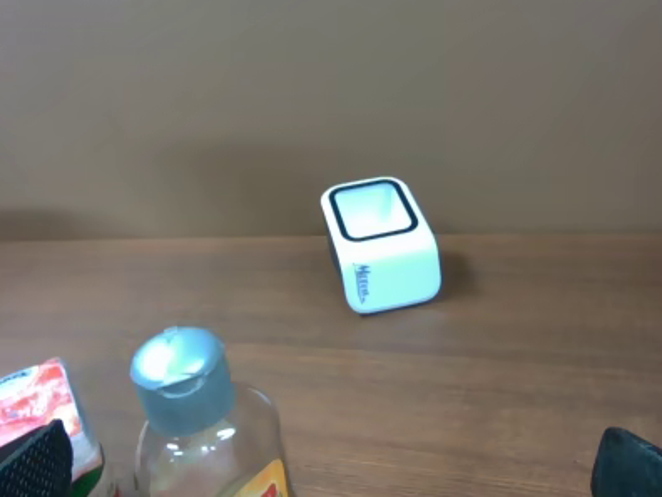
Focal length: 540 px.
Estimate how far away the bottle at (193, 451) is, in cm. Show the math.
Actual size ≈ 5.2 cm
Opposite edges: (135, 464), (279, 434)
Size in pixels = √((279 − 135)² + (464 − 434)²) = 147 px
Depth = focal length × actual size / size in pixels = 540 × 5.2 / 147 = 19.1 cm
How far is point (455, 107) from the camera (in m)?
0.567
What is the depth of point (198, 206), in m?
0.713
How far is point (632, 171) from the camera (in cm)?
54.8
